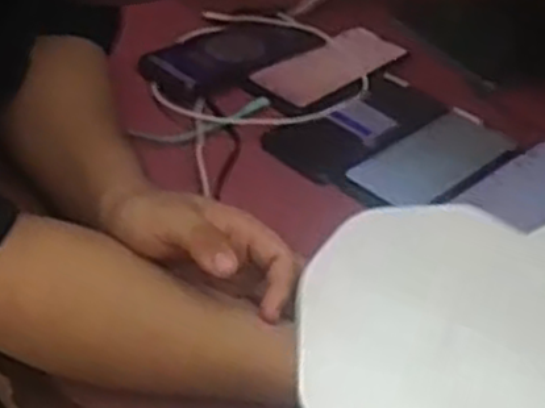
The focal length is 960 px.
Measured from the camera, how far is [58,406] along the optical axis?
57.5 cm

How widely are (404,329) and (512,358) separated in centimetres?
3.6

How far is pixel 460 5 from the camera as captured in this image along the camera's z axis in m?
1.008

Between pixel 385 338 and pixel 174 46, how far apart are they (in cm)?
60.1

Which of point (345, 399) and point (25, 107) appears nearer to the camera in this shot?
point (345, 399)

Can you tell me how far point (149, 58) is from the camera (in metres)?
0.859

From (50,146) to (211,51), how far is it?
0.240 meters

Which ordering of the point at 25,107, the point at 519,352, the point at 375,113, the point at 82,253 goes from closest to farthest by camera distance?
the point at 519,352
the point at 82,253
the point at 25,107
the point at 375,113

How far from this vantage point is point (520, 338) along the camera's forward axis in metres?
0.308

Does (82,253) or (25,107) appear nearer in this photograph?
(82,253)

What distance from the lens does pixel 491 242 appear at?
0.310m

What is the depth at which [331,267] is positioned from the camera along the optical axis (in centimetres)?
33.9

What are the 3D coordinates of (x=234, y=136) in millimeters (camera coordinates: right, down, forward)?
(-31, -57, 794)

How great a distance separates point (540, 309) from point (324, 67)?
0.596 meters

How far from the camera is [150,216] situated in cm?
57.4

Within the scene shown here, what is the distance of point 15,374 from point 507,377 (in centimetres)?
36.4

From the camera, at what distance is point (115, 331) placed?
552mm

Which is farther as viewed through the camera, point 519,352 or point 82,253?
point 82,253

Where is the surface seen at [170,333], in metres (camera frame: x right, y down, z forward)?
(-0.059, 0.075, 0.562)

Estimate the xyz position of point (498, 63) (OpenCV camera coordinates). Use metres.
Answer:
(0.246, -0.153, 1.042)

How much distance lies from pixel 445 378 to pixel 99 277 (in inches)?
10.85

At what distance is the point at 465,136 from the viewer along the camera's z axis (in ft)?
2.655

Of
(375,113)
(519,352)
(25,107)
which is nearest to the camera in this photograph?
(519,352)
